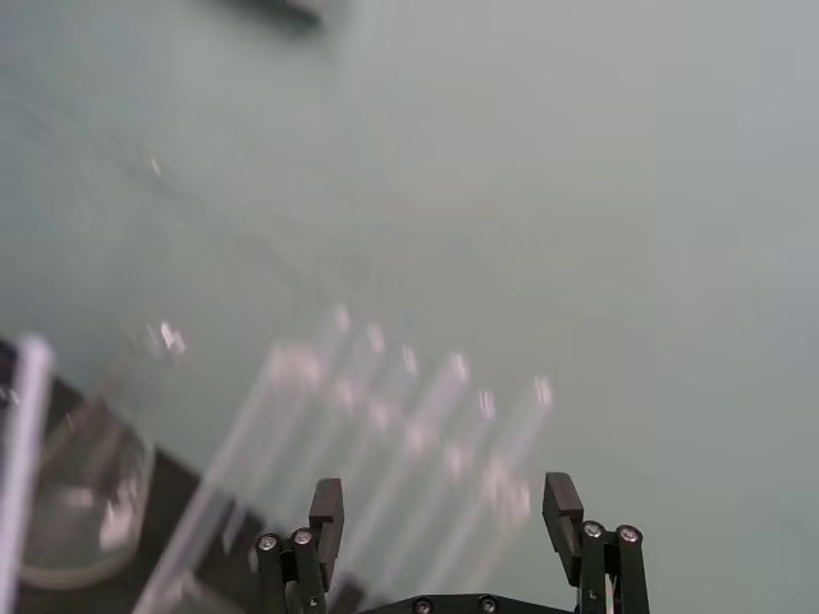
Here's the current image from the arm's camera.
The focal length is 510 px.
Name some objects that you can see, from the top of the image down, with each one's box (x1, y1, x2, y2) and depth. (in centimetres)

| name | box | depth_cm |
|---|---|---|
| clear test tube | [133, 308, 349, 614] | 27.6 |
| clear glass flask | [20, 322, 184, 588] | 29.4 |
| clear test tube | [346, 354, 470, 563] | 26.0 |
| clear test tube | [420, 377, 553, 594] | 25.8 |

